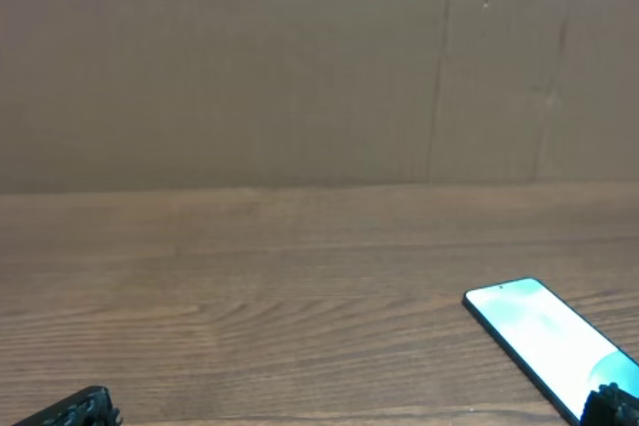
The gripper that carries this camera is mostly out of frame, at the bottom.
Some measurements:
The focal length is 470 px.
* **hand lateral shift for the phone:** Right: 6 inches
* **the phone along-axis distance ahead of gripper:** 8 inches
